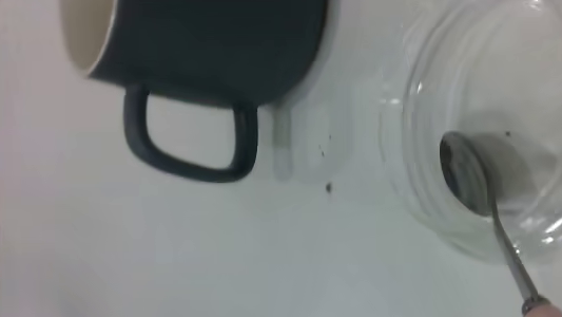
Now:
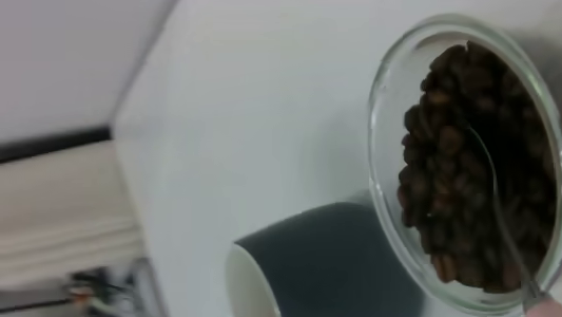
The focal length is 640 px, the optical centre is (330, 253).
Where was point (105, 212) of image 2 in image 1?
out of view
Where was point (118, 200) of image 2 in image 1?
out of view
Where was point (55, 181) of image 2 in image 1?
out of view
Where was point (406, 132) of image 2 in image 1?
out of view
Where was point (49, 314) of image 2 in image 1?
out of view
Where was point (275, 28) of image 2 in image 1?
out of view
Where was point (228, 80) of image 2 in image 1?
out of view
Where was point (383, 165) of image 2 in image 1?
out of view
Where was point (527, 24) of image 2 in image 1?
out of view
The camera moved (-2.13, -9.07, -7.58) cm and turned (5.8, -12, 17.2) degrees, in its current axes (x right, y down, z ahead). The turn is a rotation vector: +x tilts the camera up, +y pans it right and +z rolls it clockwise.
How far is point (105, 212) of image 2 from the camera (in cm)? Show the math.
Match in image 1: out of view, so can't triangulate
Estimated depth ~ 92.9 cm
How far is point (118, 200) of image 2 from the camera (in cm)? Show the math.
Match in image 1: out of view, so can't triangulate
Estimated depth ~ 94.1 cm
